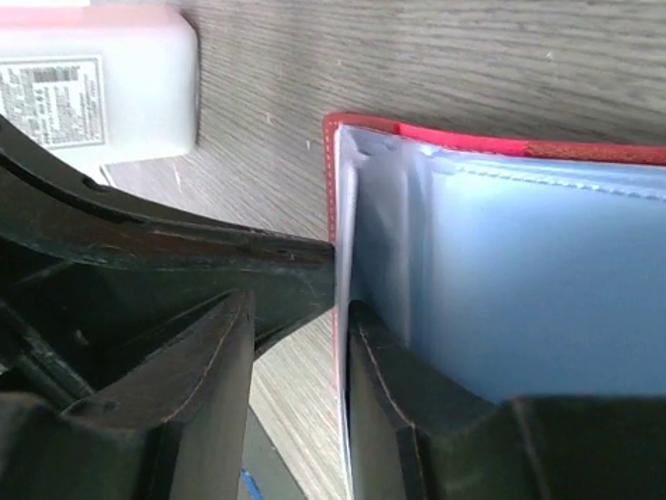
the spot at pixel (212, 238) depth = 15.7 centimetres.
Euclidean the spot at pixel (371, 288)–the spot at pixel (465, 330) = 3.0 centimetres.
camera-nearest of the spot at pixel (465, 330) and the spot at pixel (514, 54) = The spot at pixel (514, 54).
the spot at pixel (343, 214) ↔ the spot at pixel (242, 488) distance = 27.1 centimetres.
the spot at pixel (242, 488) distance to camera = 35.5 centimetres.
estimated depth of the spot at pixel (165, 329) = 15.6 centimetres.
